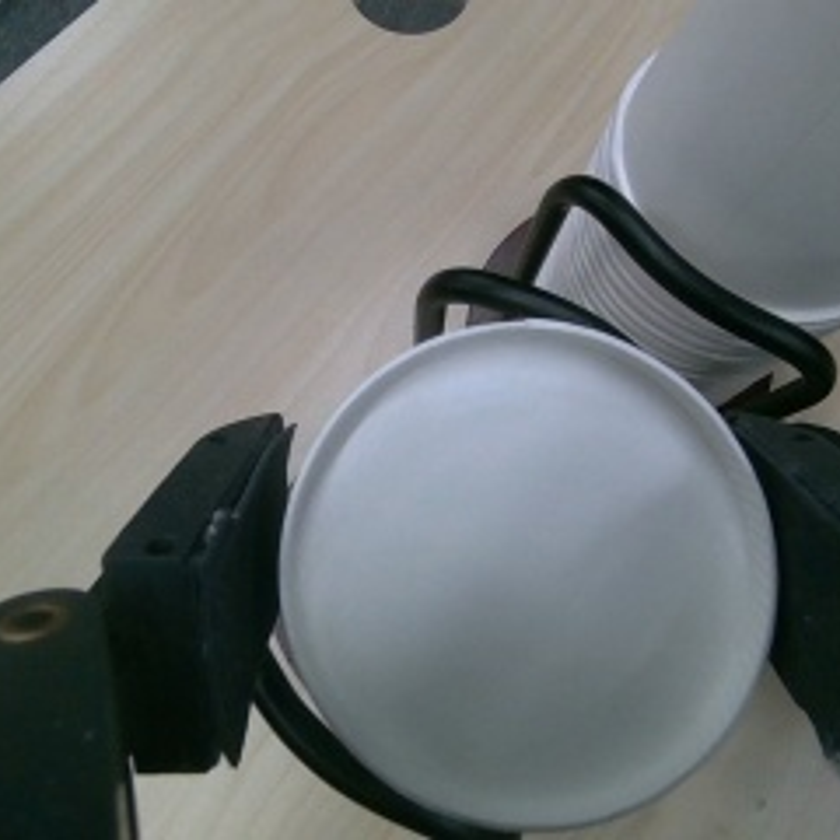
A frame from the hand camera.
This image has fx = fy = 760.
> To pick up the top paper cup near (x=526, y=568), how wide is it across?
5.4 cm
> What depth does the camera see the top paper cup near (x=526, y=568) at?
8.4 cm
